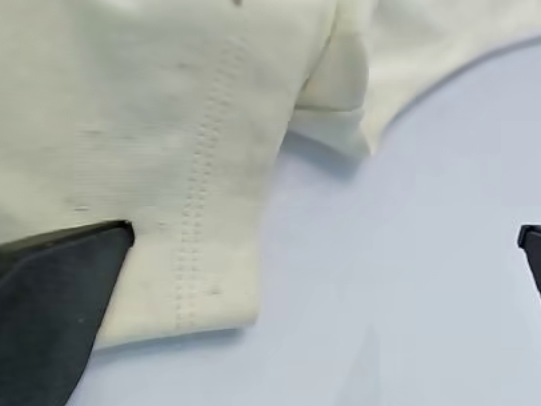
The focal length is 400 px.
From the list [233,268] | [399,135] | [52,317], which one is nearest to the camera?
[52,317]

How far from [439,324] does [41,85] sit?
0.15m

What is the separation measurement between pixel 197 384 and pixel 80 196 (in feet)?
0.17

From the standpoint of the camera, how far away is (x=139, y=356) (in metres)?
0.10

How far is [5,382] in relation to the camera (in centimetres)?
6.6

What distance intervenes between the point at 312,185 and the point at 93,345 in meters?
0.07

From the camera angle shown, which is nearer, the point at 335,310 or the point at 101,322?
the point at 101,322

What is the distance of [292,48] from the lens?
10.0 cm

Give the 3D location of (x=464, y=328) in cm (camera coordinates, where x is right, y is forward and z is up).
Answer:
(8.1, 15.9, -5.2)

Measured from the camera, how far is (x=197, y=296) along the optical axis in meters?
0.10

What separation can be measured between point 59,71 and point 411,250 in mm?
121

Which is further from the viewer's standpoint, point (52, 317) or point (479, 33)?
point (479, 33)

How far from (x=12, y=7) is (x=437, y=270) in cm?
15.0

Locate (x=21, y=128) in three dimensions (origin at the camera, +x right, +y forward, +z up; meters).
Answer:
(-0.050, 0.091, 0.015)

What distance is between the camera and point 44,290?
74 millimetres

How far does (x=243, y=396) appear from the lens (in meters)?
0.11

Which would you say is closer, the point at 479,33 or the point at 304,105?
the point at 304,105

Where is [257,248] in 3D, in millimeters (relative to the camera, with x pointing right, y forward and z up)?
(-3, 116, -13)

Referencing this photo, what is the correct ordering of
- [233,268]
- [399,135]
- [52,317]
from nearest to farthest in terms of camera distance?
[52,317], [233,268], [399,135]

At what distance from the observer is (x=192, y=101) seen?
0.11 m

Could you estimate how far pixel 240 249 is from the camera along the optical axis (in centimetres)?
11.1

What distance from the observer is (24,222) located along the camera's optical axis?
0.306 feet

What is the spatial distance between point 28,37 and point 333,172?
0.280 ft
